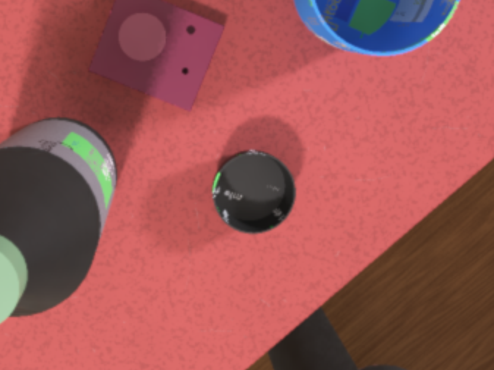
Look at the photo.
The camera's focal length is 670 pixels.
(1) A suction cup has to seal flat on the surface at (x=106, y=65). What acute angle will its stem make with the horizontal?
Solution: 90 degrees.
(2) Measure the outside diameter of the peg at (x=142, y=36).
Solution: 27 mm.
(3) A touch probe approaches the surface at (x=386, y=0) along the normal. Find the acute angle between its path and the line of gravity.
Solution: 0 degrees.
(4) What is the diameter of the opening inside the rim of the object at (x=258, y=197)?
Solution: 46 mm.
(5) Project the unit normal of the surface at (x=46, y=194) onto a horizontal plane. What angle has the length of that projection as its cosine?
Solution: 30 degrees.
